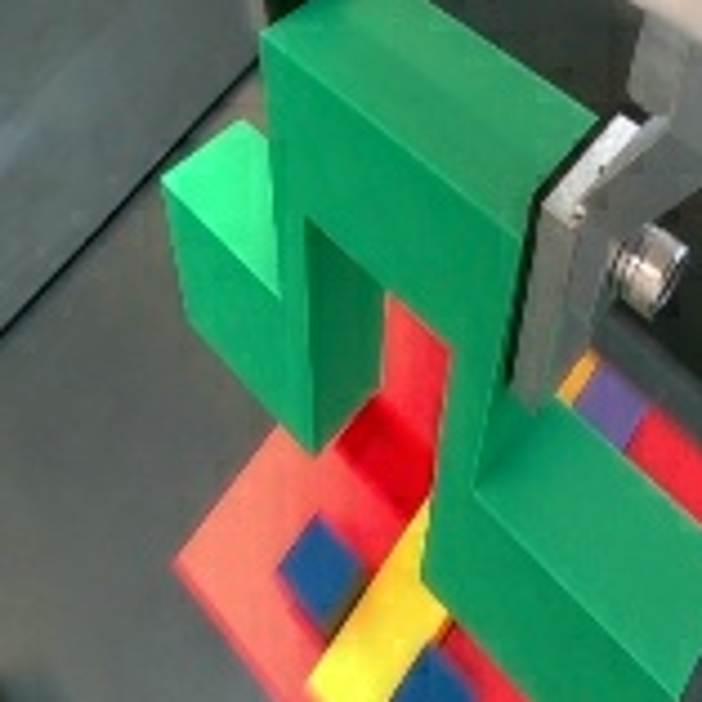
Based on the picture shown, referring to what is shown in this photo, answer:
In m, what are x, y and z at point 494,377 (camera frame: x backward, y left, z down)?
(-0.127, -0.026, 0.004)

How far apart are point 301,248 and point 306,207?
0.01 meters

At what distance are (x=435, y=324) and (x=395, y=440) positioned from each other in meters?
0.28

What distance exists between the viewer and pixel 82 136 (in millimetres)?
531

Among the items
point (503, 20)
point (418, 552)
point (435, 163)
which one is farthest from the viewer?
point (503, 20)

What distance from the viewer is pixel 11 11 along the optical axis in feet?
1.66

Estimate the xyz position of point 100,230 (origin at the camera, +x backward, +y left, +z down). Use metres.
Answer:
(-0.543, 0.191, -0.069)

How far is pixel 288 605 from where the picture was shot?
1.229 feet

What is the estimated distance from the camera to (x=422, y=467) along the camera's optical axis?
405 millimetres

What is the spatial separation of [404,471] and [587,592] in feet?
0.88

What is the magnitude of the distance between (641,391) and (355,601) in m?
0.23

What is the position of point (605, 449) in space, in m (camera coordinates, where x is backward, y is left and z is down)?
(-0.157, -0.058, 0.017)

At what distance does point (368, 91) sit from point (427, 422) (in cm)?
28.8

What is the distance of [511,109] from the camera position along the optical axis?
12.4 centimetres

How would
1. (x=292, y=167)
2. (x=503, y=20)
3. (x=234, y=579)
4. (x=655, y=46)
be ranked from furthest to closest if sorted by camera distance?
1. (x=503, y=20)
2. (x=234, y=579)
3. (x=292, y=167)
4. (x=655, y=46)

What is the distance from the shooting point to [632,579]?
14.0 cm

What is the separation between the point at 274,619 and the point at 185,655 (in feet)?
0.28

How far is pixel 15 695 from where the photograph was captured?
1.393 feet

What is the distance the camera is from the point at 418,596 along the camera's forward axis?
13.44 inches

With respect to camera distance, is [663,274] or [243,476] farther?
[243,476]

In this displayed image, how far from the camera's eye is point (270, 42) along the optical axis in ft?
0.45

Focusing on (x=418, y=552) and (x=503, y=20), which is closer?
(x=418, y=552)

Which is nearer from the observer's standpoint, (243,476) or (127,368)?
(243,476)
